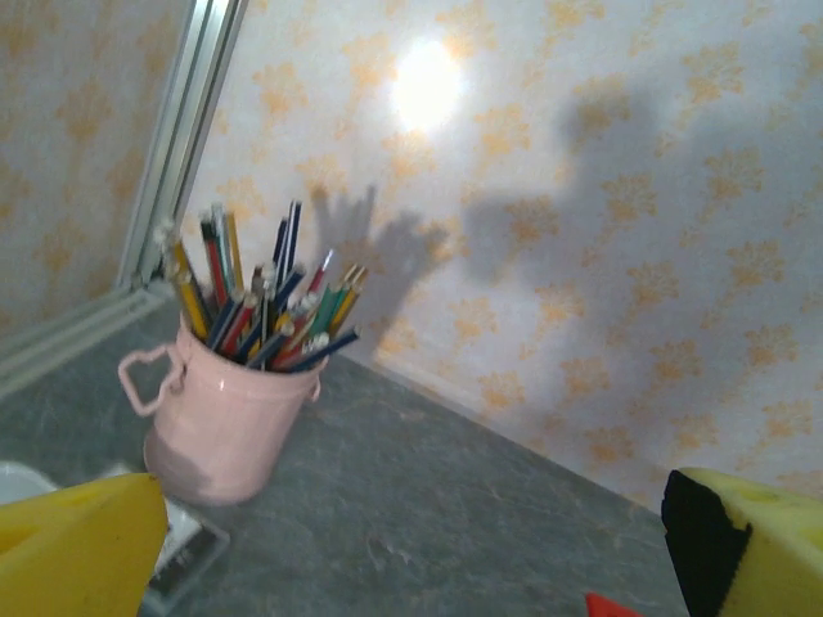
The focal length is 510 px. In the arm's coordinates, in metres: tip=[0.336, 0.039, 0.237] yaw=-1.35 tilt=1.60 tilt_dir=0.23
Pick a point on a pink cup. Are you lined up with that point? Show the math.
Pink cup: at (225, 426)
Where the gripper would land if it went straight down: below the image
Error right in the image ~ -0.045 m
Error up in the image ~ 0.178 m
Image right, in the arm's axes = (cos(yaw), sin(yaw)) = (cos(-1.35), sin(-1.35)) = (0.219, -0.976)
Image up, in the arm's axes = (-sin(yaw), cos(yaw)) = (0.976, 0.219)
Move = error right * image right + error up * image up = -0.045 * (0.219, -0.976) + 0.178 * (0.976, 0.219) = (0.164, 0.083) m
New position = tip + move = (0.336, 0.039) + (0.164, 0.083) = (0.500, 0.122) m
Distance to move = sqrt(0.164**2 + 0.083**2) = 0.184 m
Lined up (within 0.02 m)? 0.184 >= 0.02, so no
